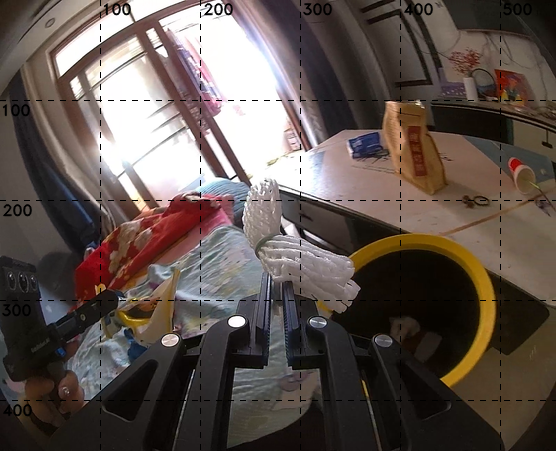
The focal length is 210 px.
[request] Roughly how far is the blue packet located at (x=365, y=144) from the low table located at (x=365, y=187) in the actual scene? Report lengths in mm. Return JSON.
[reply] {"value_mm": 304}
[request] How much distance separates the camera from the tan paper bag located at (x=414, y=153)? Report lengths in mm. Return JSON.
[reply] {"value_mm": 445}
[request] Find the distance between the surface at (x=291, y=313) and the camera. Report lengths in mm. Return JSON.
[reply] {"value_mm": 87}
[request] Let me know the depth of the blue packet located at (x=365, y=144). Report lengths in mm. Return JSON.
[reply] {"value_mm": 821}
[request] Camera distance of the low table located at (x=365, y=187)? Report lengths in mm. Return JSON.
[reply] {"value_mm": 649}
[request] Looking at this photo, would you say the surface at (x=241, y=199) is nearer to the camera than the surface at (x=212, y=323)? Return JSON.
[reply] {"value": false}
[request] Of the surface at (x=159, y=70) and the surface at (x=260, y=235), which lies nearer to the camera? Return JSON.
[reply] {"value": "surface at (x=260, y=235)"}
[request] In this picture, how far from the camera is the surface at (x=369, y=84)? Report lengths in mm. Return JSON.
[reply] {"value_mm": 1523}
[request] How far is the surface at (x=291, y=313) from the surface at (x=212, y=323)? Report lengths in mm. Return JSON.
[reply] {"value_mm": 256}
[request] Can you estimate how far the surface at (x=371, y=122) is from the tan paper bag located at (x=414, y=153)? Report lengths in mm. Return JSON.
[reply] {"value_mm": 1739}
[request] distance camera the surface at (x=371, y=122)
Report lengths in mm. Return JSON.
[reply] {"value_mm": 1820}
